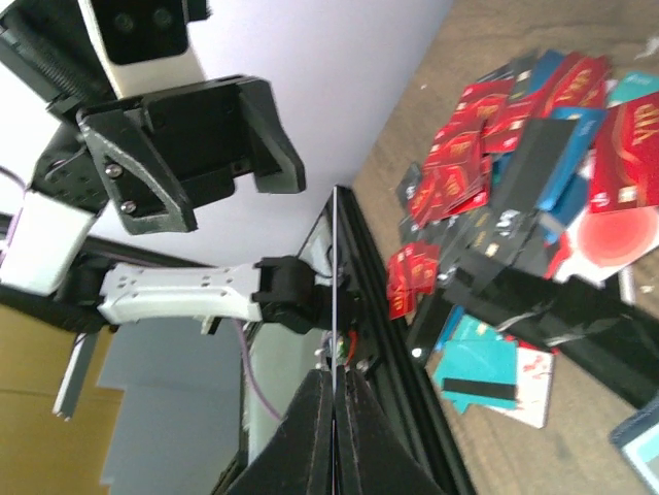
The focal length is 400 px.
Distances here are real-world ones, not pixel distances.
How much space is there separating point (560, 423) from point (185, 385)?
3.475 meters

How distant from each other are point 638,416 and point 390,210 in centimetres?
38.3

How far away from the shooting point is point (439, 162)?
0.475m

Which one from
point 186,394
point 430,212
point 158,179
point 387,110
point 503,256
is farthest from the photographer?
point 186,394

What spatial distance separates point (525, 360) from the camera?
12.33 inches

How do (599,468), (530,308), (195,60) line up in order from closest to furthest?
(195,60), (599,468), (530,308)

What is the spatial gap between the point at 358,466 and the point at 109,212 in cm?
81.3

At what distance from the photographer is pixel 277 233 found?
857mm

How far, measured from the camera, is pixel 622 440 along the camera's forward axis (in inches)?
9.41

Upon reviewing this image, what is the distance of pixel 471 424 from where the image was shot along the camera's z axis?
347 mm

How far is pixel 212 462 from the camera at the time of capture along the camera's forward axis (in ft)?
9.842

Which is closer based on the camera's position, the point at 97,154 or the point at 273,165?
the point at 97,154

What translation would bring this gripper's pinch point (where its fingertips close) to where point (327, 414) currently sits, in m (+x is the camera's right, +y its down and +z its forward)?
(-0.001, -0.004, -0.023)

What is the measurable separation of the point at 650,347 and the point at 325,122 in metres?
0.586

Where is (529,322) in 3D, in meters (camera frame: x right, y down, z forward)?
(0.160, 0.059, 0.317)

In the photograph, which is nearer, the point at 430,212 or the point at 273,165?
the point at 273,165

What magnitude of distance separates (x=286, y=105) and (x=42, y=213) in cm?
43.7

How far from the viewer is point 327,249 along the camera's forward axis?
735 millimetres

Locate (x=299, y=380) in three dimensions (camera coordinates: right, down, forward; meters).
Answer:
(-0.049, 0.231, 0.701)

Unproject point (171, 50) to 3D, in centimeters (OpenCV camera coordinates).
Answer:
(-8.2, -10.4, 21.0)

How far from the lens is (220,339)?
11.969ft

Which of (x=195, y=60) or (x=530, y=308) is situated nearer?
(x=195, y=60)

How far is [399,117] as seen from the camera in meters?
0.631

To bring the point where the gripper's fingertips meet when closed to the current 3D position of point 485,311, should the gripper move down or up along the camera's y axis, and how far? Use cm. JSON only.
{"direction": "down", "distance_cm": 2.3}

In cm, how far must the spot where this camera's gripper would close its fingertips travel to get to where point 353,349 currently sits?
46.2

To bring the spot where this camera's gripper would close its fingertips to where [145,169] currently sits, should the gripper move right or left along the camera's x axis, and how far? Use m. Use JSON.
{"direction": "left", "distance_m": 0.083}

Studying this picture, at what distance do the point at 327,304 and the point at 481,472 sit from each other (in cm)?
26.7
